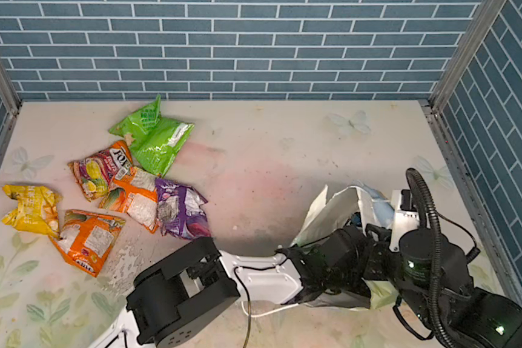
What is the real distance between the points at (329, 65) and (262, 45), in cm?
19.4
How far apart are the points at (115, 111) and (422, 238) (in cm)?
89.1
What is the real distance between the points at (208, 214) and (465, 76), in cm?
77.2
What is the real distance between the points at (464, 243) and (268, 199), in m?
0.502
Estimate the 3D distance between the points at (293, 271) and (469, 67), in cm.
81.0
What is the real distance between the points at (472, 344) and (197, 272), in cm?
33.1
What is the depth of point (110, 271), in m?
0.930
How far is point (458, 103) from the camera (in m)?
1.199
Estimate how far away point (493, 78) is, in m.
1.046
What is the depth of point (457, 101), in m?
1.205
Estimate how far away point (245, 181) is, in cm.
108.6
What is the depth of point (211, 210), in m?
1.023
